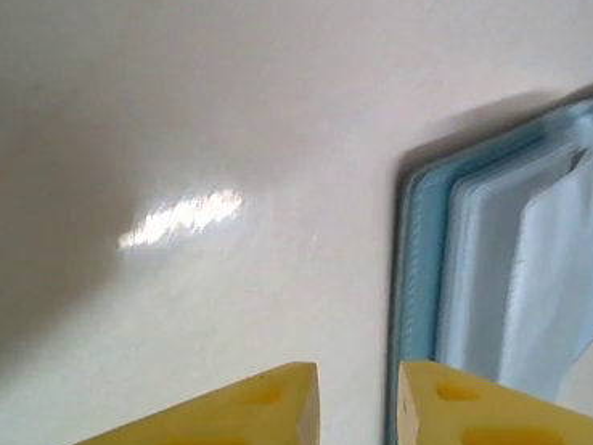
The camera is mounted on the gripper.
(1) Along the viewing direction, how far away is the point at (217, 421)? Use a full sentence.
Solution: The camera is separated from the point at (217, 421) by 0.076 m.
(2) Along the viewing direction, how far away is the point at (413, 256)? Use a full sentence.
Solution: The camera is separated from the point at (413, 256) by 0.151 m.
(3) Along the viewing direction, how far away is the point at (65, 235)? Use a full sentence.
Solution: The camera is separated from the point at (65, 235) by 0.098 m.
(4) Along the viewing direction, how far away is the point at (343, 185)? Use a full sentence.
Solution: The camera is separated from the point at (343, 185) by 0.133 m.
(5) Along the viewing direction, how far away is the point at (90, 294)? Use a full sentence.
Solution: The camera is separated from the point at (90, 294) by 0.104 m.
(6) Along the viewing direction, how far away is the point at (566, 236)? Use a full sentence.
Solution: The camera is separated from the point at (566, 236) by 0.195 m.
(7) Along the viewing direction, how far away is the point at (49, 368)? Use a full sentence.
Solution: Along the camera's viewing axis, the point at (49, 368) is 0.105 m out.
